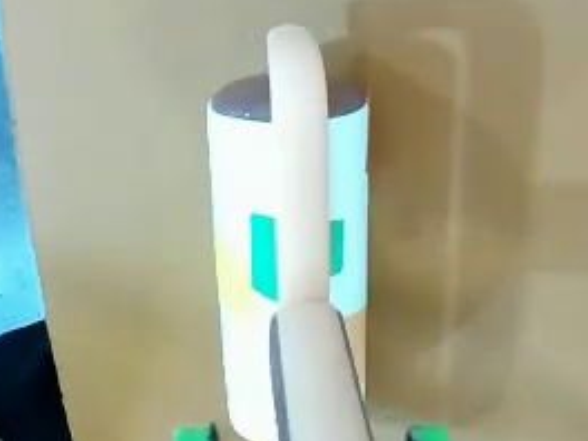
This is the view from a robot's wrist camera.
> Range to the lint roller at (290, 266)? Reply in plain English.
0.167 m from the camera.
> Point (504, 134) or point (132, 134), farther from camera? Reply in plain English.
Looks like point (132, 134).
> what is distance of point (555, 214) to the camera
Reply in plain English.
Roughly 0.209 m from the viewpoint.
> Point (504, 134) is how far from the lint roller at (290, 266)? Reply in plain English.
My estimate is 0.078 m.
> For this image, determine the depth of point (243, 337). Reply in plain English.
Somewhere near 0.197 m.
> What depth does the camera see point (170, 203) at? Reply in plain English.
It's roughly 0.293 m from the lens.
